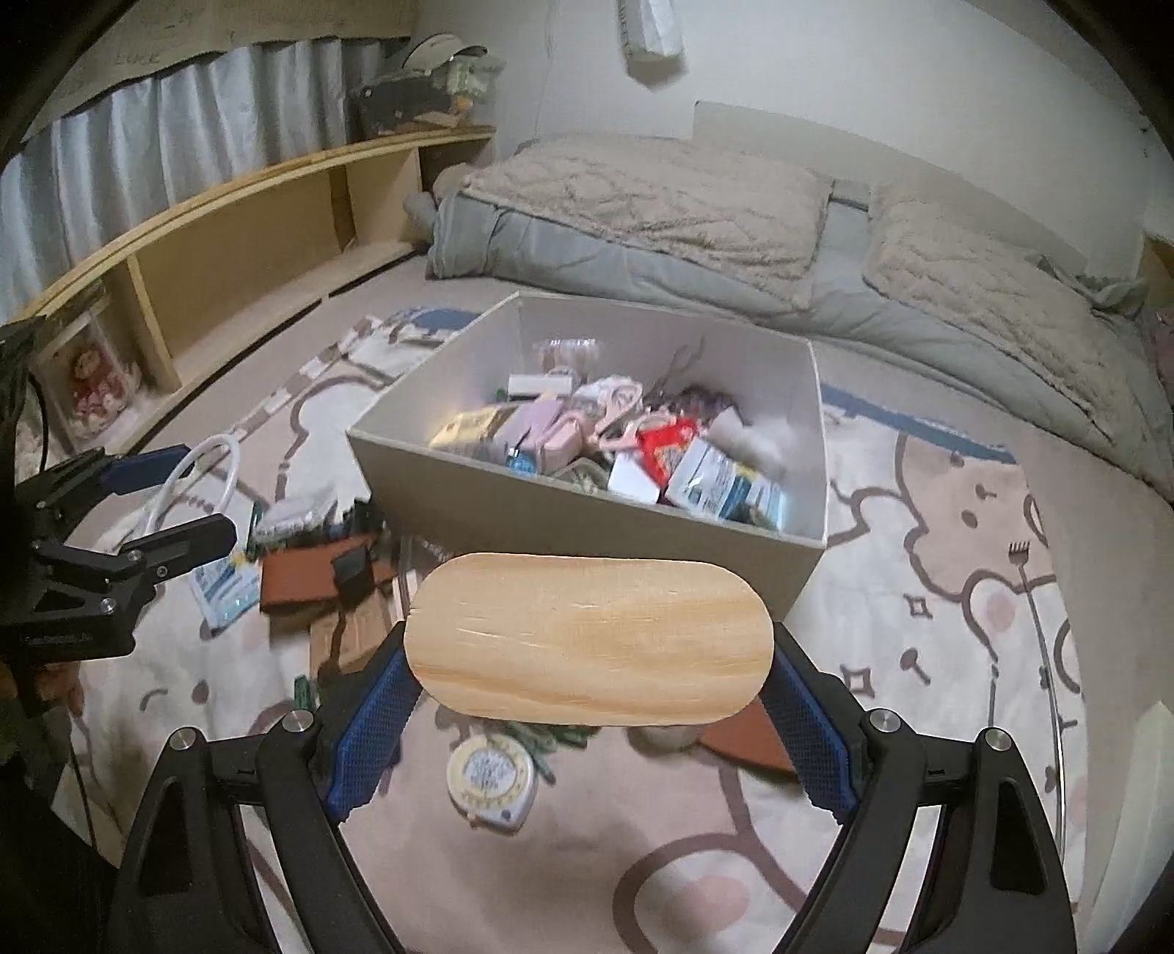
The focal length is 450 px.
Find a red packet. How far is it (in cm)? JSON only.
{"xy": [662, 448], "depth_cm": 34.7}
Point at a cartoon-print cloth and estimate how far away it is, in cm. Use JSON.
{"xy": [687, 853], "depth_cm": 18.8}
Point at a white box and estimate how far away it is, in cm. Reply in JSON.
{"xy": [467, 505], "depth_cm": 27.0}
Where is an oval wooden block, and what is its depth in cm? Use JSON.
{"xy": [572, 641], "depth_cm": 9.4}
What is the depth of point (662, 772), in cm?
22.4
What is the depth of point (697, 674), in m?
0.092
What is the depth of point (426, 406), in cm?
35.6
